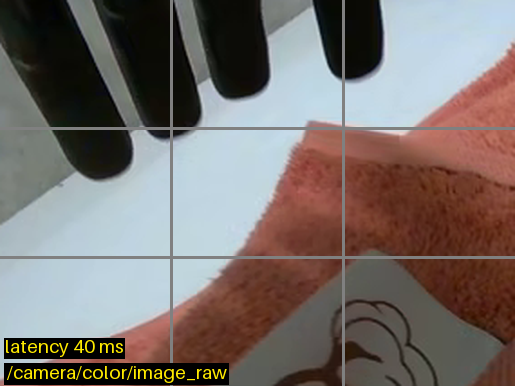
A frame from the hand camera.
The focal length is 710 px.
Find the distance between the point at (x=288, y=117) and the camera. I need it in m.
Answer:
0.396m.
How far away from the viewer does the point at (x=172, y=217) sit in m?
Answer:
0.355m.
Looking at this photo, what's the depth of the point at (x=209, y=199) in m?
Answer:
0.350m.
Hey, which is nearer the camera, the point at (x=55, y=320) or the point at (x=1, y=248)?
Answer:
The point at (x=55, y=320).
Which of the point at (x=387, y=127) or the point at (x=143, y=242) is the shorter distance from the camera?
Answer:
The point at (x=387, y=127).
